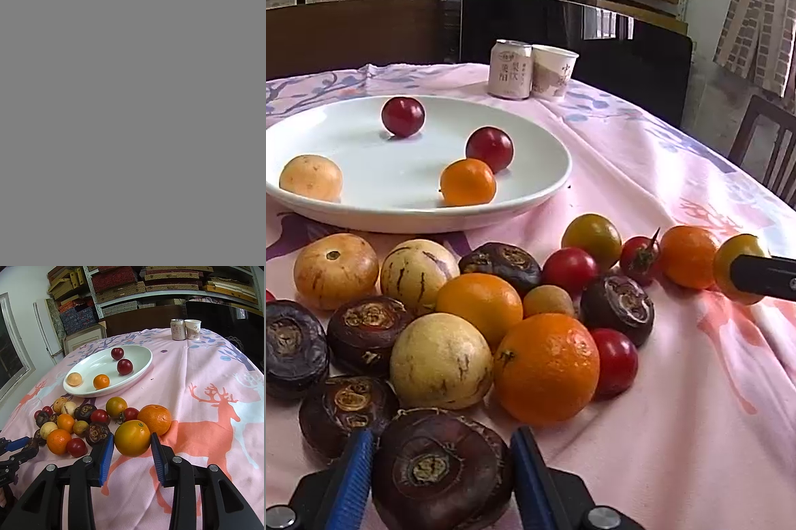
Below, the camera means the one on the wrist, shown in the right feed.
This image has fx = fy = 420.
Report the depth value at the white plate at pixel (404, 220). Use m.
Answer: 0.226m.
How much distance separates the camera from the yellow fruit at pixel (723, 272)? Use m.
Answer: 0.213m.
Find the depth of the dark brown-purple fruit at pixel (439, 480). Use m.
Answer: 0.097m.
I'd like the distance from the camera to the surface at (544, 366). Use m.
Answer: 0.149m.
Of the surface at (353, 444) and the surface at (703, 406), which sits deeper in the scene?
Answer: The surface at (703, 406).
